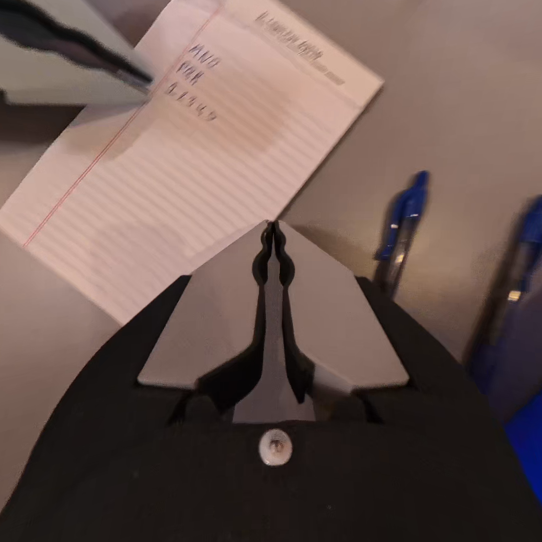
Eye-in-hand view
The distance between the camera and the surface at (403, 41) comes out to sixteen centimetres.
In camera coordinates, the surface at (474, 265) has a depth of seventeen centimetres.
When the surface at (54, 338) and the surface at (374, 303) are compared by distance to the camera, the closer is the surface at (374, 303).
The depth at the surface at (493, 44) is sixteen centimetres.
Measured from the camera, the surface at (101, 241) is seventeen centimetres away.
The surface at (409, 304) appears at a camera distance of seventeen centimetres.
